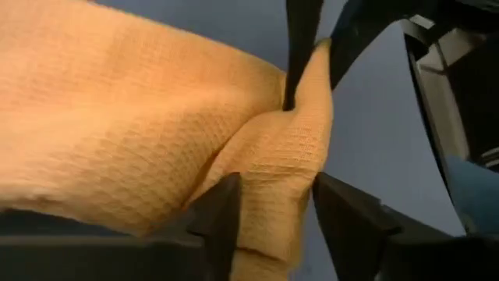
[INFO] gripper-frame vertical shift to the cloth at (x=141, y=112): 30 mm up
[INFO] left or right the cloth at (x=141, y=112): left
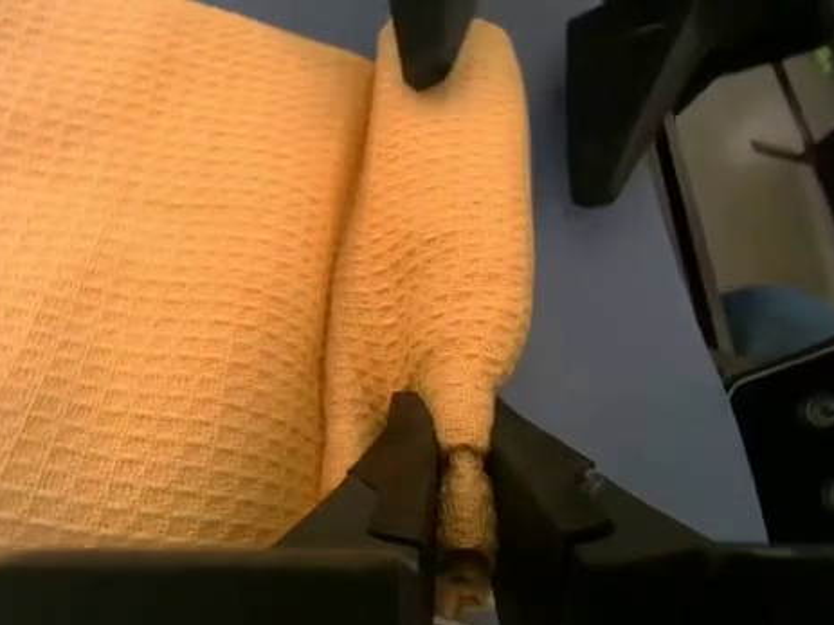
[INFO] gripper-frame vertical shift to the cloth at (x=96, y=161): 47 mm up
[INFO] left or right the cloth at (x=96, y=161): left
